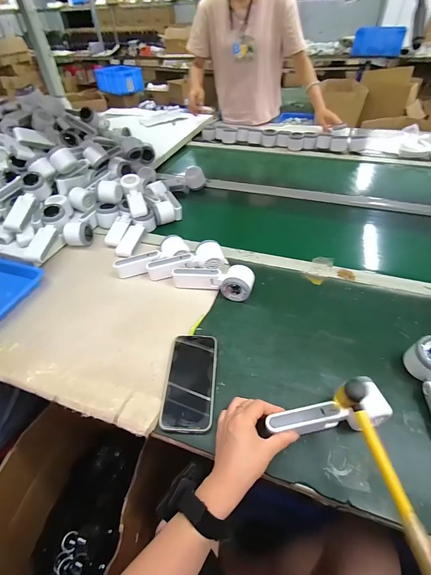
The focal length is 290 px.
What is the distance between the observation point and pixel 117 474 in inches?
34.93

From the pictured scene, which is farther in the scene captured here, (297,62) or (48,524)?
(297,62)

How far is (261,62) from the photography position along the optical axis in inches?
52.04

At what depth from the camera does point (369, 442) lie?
12.41 inches

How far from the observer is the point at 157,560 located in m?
0.302

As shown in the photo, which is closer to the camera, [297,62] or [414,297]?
[414,297]

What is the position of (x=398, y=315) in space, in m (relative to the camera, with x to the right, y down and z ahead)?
(0.350, 0.054, 0.552)

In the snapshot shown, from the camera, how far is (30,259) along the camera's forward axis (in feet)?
2.116

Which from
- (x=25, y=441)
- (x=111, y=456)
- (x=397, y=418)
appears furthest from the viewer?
(x=111, y=456)

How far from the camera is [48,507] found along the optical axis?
79.5 cm

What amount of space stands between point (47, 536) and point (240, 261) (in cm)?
89.3

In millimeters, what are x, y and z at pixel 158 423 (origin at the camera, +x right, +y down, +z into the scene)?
(-83, 199, 423)

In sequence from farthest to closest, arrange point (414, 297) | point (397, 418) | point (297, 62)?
point (297, 62)
point (414, 297)
point (397, 418)

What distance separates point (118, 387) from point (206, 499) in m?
0.224

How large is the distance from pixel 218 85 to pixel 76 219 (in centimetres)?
120.4

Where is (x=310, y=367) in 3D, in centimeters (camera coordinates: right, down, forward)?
(15.9, 13.4, 48.3)

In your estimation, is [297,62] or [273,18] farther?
[297,62]

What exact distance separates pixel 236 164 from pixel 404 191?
2.620 feet

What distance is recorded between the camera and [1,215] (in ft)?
2.573

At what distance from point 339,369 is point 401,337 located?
14.1 centimetres

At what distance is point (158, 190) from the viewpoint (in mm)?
885

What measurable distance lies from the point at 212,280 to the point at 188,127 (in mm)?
1136

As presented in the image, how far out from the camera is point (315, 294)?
0.598m
